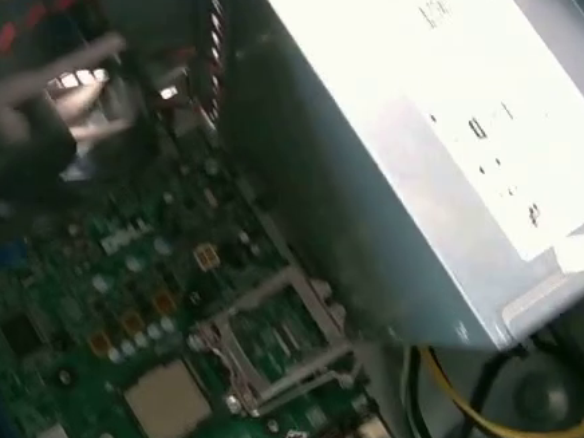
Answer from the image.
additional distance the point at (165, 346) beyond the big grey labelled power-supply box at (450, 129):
10.9 cm.
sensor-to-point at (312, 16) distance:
15.1 cm.
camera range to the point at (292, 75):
16.3 cm.
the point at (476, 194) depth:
14.6 cm.
